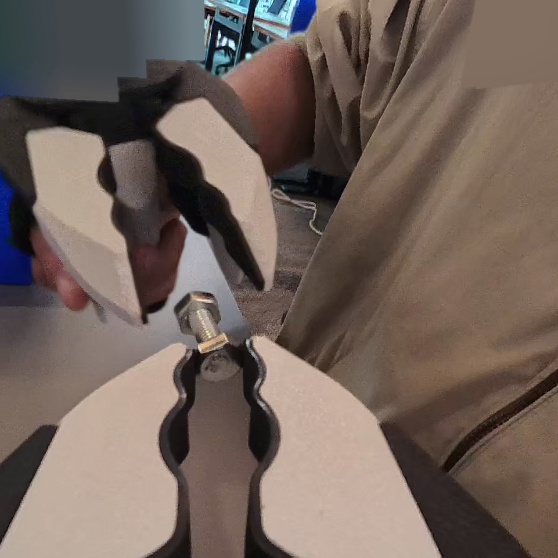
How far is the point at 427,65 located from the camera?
1.241ft

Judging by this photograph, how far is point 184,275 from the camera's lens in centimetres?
47.5

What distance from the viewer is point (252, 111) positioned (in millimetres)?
422

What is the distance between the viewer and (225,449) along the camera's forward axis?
0.949 feet

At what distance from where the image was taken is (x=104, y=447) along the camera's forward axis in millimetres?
80

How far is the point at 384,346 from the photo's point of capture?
356mm

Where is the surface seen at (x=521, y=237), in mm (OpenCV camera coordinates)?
(133, -17, 294)

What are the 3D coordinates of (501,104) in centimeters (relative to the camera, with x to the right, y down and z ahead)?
(12.8, -9.5, 32.8)

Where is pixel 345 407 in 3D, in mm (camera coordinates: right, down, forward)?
(14, 28, 98)

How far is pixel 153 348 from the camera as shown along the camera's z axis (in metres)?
0.361

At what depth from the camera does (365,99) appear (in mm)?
431

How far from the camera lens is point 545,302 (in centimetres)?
27.3
